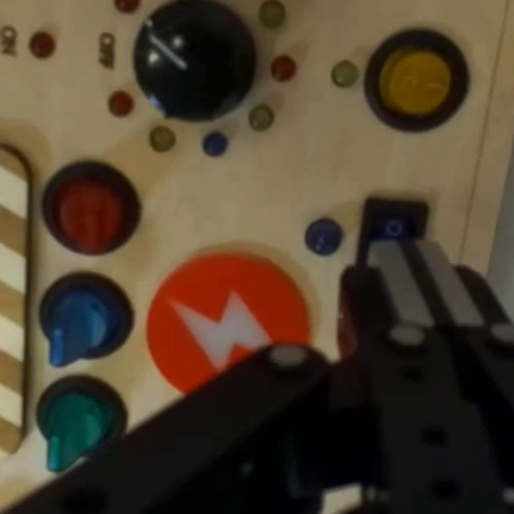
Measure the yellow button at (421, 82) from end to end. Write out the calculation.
Actual size ~ 1.6 cm
Edges: (379, 82), (451, 82)
Size in the image = 451 - 379 = 72 px
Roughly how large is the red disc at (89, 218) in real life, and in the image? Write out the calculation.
Actual size ~ 1.8 cm
Edges: (89, 178), (89, 253)
Size in the image = 253 - 178 = 75 px
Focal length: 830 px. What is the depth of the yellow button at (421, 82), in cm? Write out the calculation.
Distance from the camera = focal length * actual size / size in the image = 830 * 1.6 / 72 = 18.4 cm
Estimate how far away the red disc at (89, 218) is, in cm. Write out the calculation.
Distance from the camera = focal length * actual size / size in the image = 830 * 1.8 / 75 = 19.9 cm
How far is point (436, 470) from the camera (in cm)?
9.2
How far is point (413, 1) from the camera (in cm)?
18.0
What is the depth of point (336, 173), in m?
0.192
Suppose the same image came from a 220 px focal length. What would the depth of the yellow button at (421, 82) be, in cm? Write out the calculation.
Distance from the camera = focal length * actual size / size in the image = 220 * 1.6 / 72 = 4.9 cm
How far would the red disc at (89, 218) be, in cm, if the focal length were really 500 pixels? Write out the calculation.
Distance from the camera = focal length * actual size / size in the image = 500 * 1.8 / 75 = 12.0 cm
